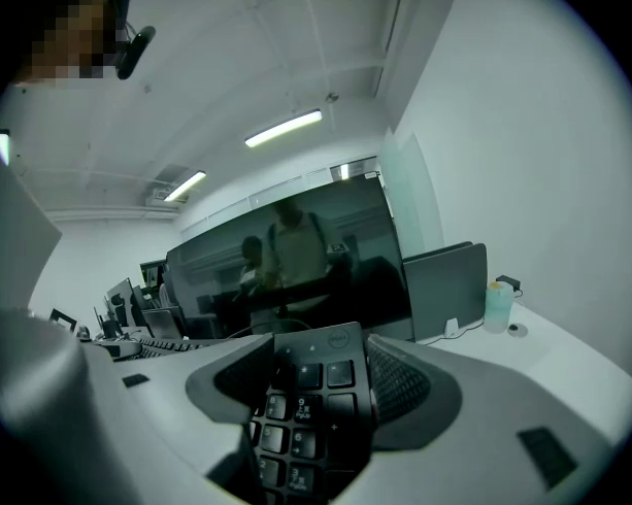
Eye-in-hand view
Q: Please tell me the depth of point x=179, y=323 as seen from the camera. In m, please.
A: 0.582 metres.
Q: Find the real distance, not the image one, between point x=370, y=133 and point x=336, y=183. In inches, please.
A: 124.0 inches.
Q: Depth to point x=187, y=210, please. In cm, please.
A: 330.8 centimetres.
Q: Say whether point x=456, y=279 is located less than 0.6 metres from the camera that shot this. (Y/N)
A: Y.
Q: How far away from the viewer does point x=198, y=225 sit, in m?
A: 3.301 metres.
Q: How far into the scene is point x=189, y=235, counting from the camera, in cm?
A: 339.6 centimetres.
